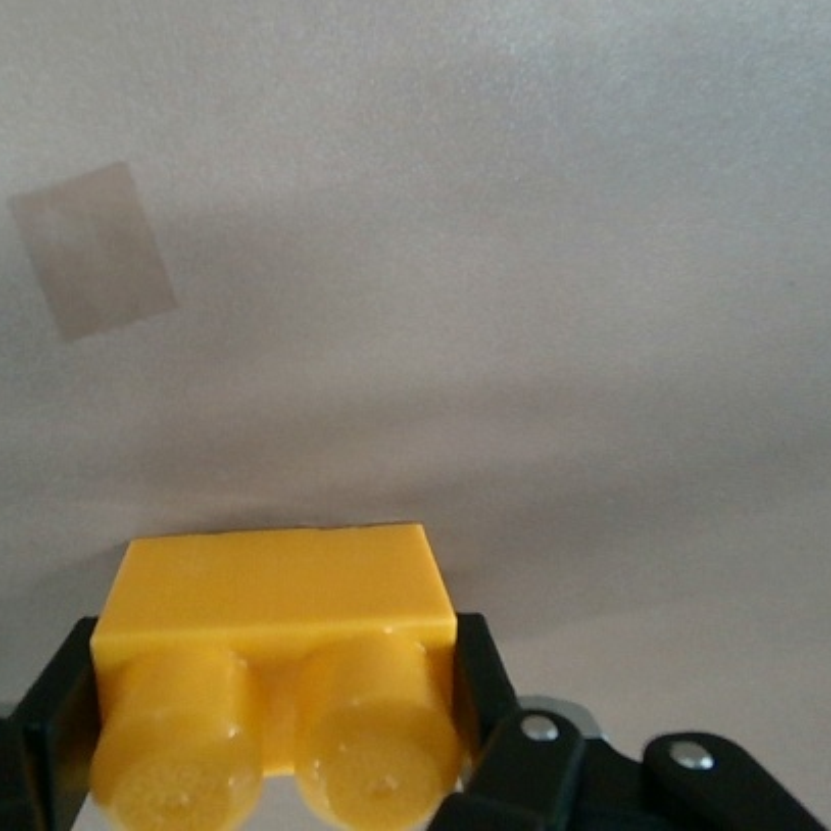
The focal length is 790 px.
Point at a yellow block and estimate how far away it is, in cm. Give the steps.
Pixel: (256, 652)
Edge pixels: (99, 677), (450, 677)
Apparent span = 450 - 99 = 351 px
Actual span: about 6.0 cm
Distance = focal length * actual span / apparent span = 790 * 6.0 / 351 = 13.5 cm
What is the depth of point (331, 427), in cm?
16.7
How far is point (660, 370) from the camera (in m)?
0.171
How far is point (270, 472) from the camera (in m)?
0.168
